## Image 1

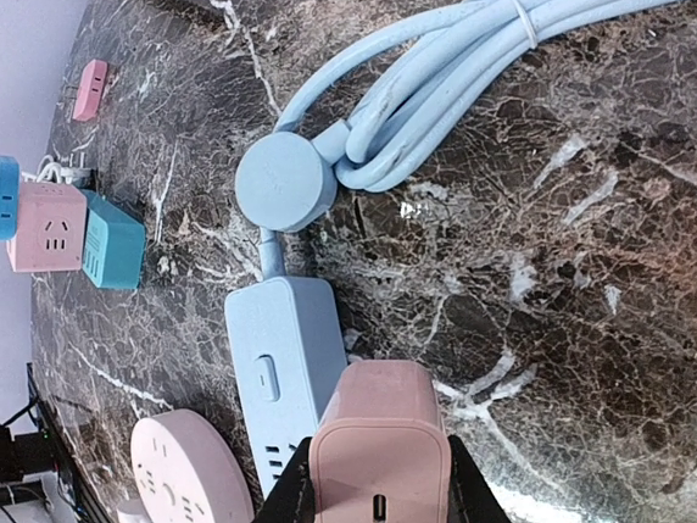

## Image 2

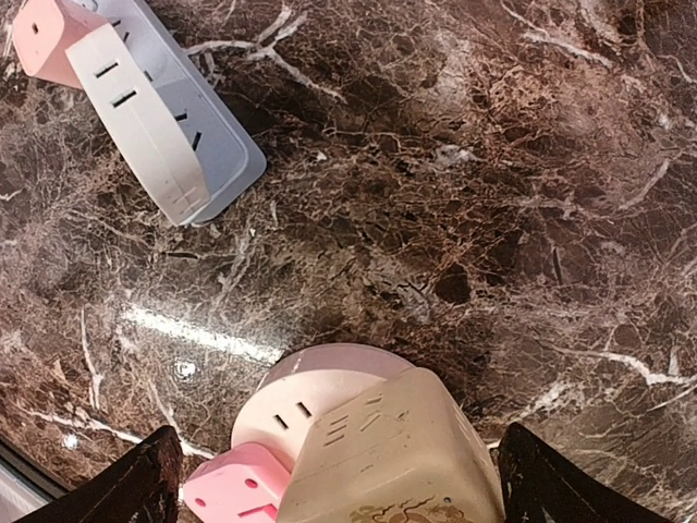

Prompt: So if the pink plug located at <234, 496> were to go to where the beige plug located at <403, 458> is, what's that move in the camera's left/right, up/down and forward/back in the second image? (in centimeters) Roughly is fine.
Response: right by 6, up by 5 and back by 5

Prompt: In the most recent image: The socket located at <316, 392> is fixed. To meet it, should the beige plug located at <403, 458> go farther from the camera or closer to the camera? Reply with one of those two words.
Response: farther

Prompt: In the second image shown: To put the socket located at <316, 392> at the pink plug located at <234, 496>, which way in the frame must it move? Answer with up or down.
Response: down

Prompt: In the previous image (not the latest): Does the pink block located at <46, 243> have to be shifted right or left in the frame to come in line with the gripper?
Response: right

